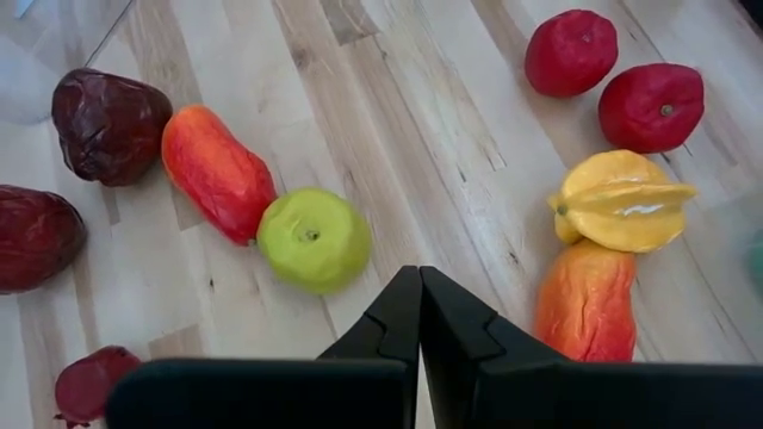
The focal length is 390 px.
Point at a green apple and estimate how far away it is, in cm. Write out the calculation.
Pixel: (314, 232)
Endpoints: (264, 216), (366, 263)
Size in the image = sqrt((366 - 264)^2 + (263 - 216)^2) = 112 px
True size ≈ 7.2 cm
Depth = focal length * true size / size in the image = 390 * 7.2 / 112 = 25.1 cm
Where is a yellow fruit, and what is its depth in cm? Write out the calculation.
Pixel: (618, 201)
Endpoints: (559, 192), (682, 208)
Size in the image = sqrt((682 - 559)^2 + (208 - 192)^2) = 124 px
True size ≈ 8.5 cm
Depth = focal length * true size / size in the image = 390 * 8.5 / 124 = 26.7 cm
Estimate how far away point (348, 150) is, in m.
0.32
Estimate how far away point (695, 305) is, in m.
0.29
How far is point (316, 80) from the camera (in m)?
0.34
